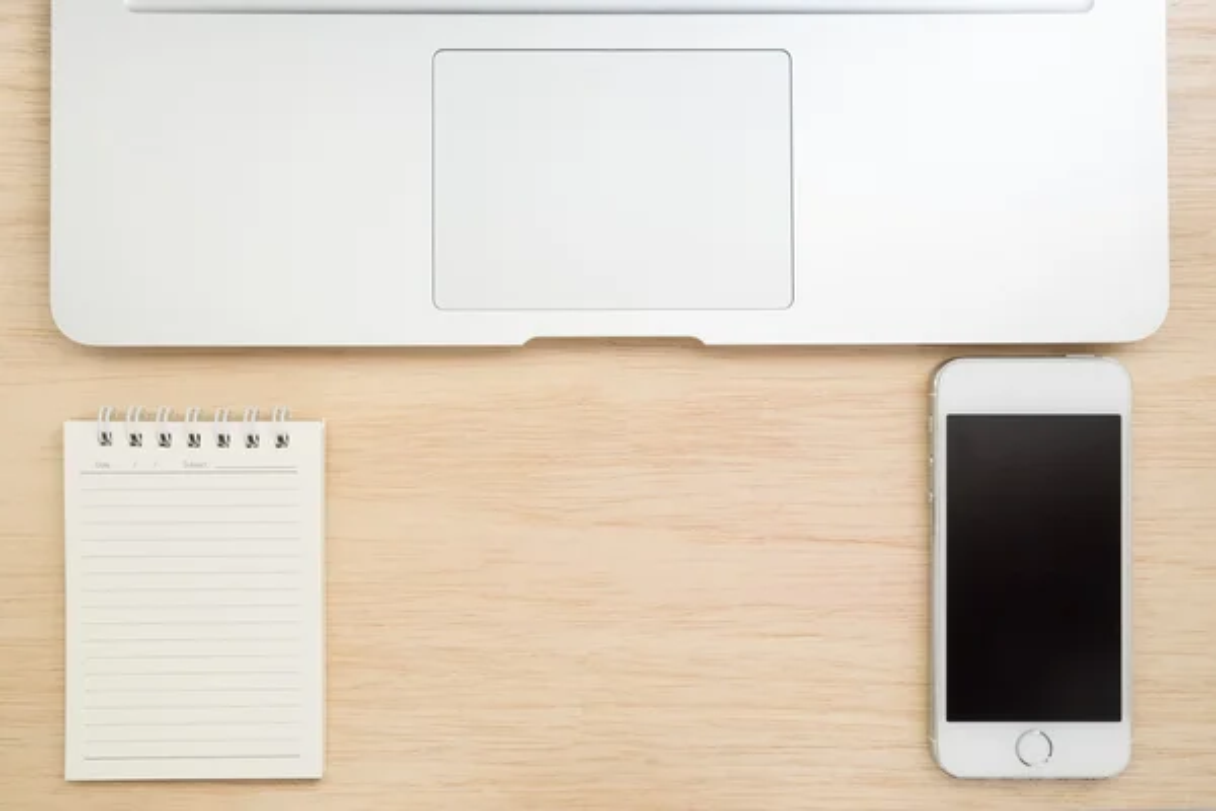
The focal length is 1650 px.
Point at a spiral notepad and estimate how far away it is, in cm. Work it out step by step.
Position in the image: (193, 597)
Edge pixels: (193, 775), (197, 410)
Span in the image = √((197 - 193)² + (775 - 410)²) = 365 px
Actual span ≈ 10.9 cm
Distance = focal length × actual span / span in the image = 1650 × 10.9 / 365 = 49.3 cm
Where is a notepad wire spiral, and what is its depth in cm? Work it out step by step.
Position in the image: (193, 428)
Edge pixels: (98, 428), (288, 428)
Span in the image = 288 - 98 = 190 px
Actual span ≈ 5.7 cm
Distance = focal length × actual span / span in the image = 1650 × 5.7 / 190 = 49.5 cm
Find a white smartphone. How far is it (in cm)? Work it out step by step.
Position in the image: (1032, 568)
Edge pixels: (1032, 361), (1032, 775)
Span in the image = 775 - 361 = 414 px
Actual span ≈ 12.3 cm
Distance = focal length × actual span / span in the image = 1650 × 12.3 / 414 = 49.0 cm
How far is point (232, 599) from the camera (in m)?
0.492
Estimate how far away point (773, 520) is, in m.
0.498
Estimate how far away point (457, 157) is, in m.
0.484
